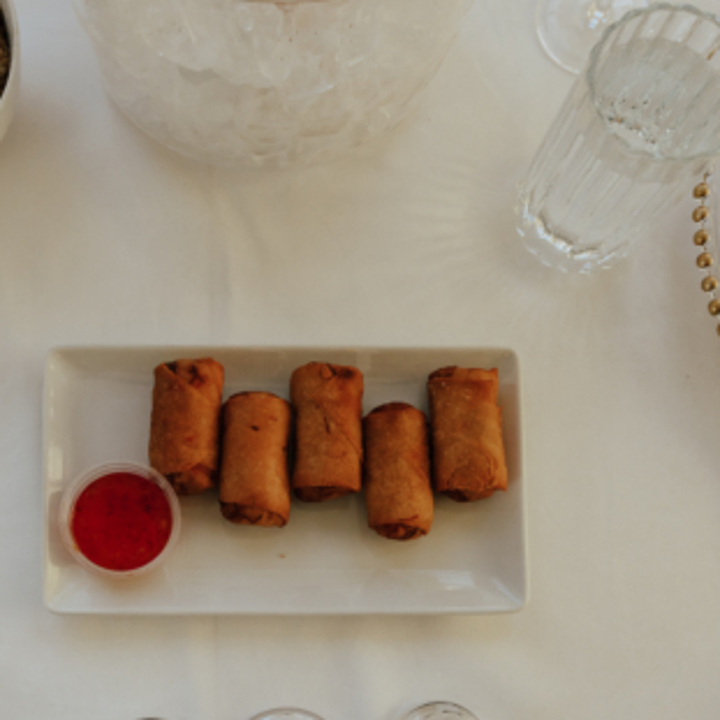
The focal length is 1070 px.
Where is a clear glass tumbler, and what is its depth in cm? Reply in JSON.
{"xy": [635, 133], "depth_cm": 60.2}
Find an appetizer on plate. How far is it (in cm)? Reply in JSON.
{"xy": [327, 431], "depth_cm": 63.1}
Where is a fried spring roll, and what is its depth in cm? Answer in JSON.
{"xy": [186, 424], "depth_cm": 62.3}
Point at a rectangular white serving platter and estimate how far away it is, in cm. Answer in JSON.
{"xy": [313, 533], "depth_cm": 65.4}
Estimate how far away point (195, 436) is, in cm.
62.4
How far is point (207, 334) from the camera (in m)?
0.672
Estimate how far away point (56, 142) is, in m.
0.685
